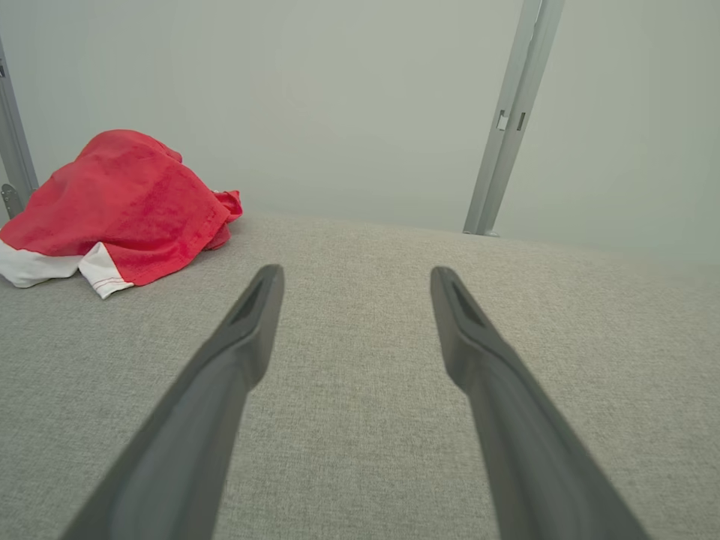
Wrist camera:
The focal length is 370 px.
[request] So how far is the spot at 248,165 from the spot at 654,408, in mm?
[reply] ~733 mm
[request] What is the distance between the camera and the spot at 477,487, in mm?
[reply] ~209 mm
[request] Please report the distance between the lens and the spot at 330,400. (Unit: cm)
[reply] ~24.3 cm
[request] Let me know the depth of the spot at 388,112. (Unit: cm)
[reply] ~70.2 cm
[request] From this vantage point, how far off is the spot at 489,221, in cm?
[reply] ~82.9 cm
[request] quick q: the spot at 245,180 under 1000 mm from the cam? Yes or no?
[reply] yes
